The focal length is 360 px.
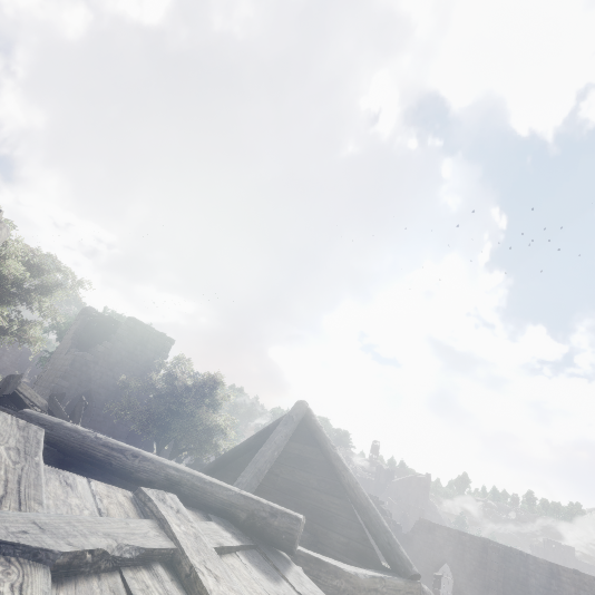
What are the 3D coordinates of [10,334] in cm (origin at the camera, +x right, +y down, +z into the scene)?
(-1380, 184, 1648)

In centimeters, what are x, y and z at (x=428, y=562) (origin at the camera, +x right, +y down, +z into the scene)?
(1260, 2587, 3560)

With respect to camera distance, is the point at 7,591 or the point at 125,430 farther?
the point at 125,430

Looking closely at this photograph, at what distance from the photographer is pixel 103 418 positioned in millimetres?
23970

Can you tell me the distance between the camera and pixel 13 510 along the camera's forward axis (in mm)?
2211

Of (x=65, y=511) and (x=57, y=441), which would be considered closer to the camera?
(x=65, y=511)

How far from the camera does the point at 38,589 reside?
5.71ft

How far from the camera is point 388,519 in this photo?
101 ft

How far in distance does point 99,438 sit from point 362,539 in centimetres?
623

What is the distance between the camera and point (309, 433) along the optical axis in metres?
10.9

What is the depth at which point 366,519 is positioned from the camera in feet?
27.0

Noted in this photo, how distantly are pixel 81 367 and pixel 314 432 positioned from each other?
19.7 m

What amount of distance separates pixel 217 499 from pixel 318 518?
5.67m

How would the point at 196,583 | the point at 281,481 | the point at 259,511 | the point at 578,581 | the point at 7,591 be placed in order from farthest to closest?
the point at 578,581 → the point at 281,481 → the point at 259,511 → the point at 196,583 → the point at 7,591

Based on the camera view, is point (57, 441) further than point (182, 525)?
Yes

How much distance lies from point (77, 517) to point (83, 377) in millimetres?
24764

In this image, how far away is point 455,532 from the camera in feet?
117

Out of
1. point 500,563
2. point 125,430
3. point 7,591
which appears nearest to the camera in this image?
point 7,591

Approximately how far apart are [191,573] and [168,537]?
46 cm

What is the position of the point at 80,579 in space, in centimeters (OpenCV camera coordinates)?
(-129, 168, 207)

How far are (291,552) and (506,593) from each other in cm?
3906

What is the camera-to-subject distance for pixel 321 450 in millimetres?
10114

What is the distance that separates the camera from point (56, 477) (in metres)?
3.14
